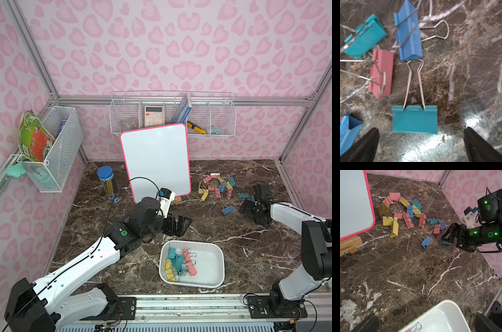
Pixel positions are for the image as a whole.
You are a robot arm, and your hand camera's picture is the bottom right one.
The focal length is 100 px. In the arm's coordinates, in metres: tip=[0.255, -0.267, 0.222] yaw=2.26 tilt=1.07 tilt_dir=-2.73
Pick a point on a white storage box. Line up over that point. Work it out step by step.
White storage box: at (441, 321)
Going straight down, the gripper lands at: (388, 323)
Offset right in the image ≈ 0.158 m
Offset up in the image ≈ 0.005 m
Image right, in the arm's axes = (cos(yaw), sin(yaw)) = (cos(2.26), sin(2.26)) = (-0.636, 0.772)
Image up, in the arm's axes = (-sin(yaw), cos(yaw)) = (-0.772, -0.636)
Move = offset right · image right + offset up · image up = 0.158 · (-0.636, 0.772) + 0.005 · (-0.772, -0.636) = (-0.104, 0.119) m
New position = tip + move = (0.255, -0.267) + (-0.104, 0.119) = (0.151, -0.148) m
Length of the move = √((-0.104)² + 0.119²) = 0.158 m
Lined up already (within 0.02 m)? 0.158 ≥ 0.02, so no
